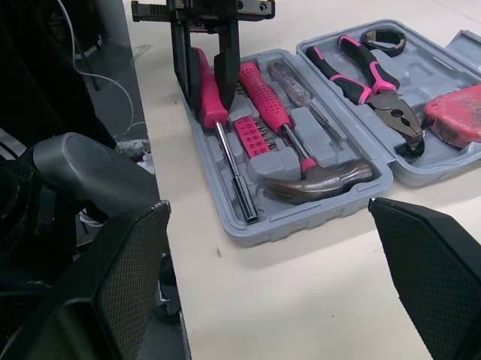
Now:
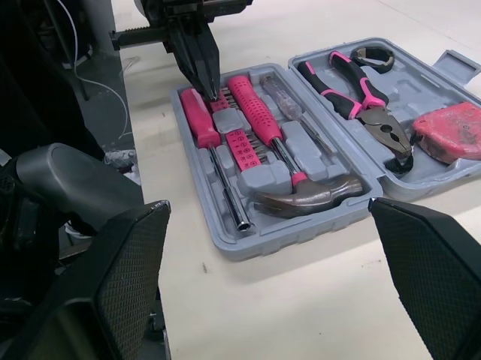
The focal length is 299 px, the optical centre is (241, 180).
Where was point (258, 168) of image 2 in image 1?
[267, 155]
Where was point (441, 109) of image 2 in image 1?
[454, 92]
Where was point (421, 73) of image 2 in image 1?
[433, 55]
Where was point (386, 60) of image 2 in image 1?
[397, 43]
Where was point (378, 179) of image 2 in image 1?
[388, 164]
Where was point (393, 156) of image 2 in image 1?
[404, 141]
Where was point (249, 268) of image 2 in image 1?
[259, 253]
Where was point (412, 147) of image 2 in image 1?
[423, 131]
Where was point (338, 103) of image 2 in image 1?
[347, 88]
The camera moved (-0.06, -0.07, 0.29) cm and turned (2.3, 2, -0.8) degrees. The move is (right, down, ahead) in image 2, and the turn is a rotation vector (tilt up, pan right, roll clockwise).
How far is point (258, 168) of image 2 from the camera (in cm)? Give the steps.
Match in image 1: (267, 155)
Lens distortion: small
Corrected for the turn = (267, 155) rotated by (-2.3, -2, 0.8) degrees = (257, 167)
Disparity in x = 257 - 258 = -1 px, too small to triangulate
Depth ≈ 22.4 cm
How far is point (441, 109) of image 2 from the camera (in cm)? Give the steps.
Match in image 1: (454, 92)
Lens distortion: small
Corrected for the turn = (454, 92) rotated by (-2.3, -2, 0.8) degrees = (438, 110)
Disparity in x = 438 - 441 = -3 px, too small to triangulate
Depth ≈ 24.8 cm
